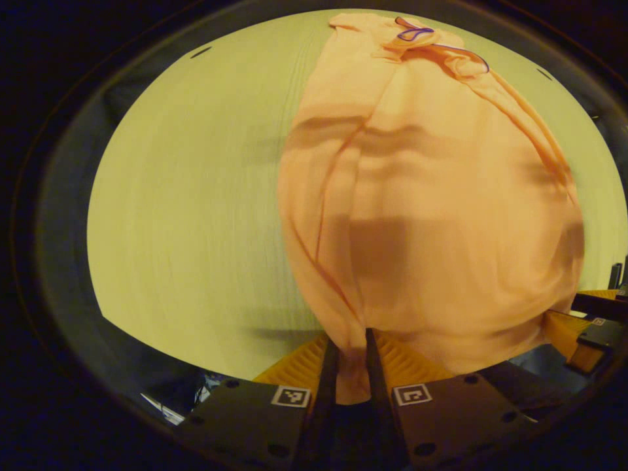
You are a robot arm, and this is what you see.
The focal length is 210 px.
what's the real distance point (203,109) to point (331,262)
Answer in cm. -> 24.1
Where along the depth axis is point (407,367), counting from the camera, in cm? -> 7.3
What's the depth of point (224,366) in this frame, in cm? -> 17.3
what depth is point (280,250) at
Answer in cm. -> 15.5
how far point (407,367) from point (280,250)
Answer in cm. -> 12.0
